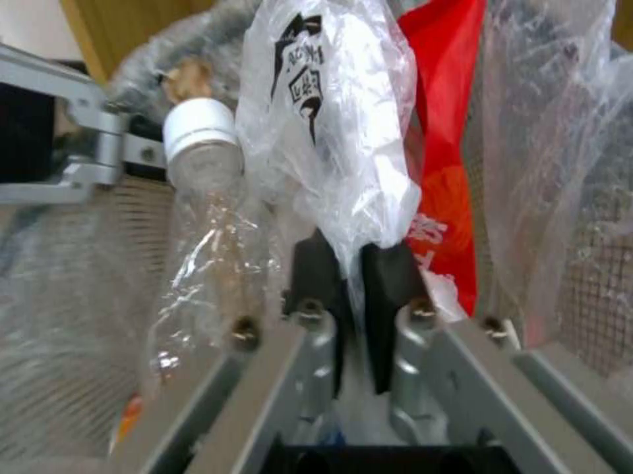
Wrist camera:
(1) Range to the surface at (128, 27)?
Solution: Maybe 32.1 cm.
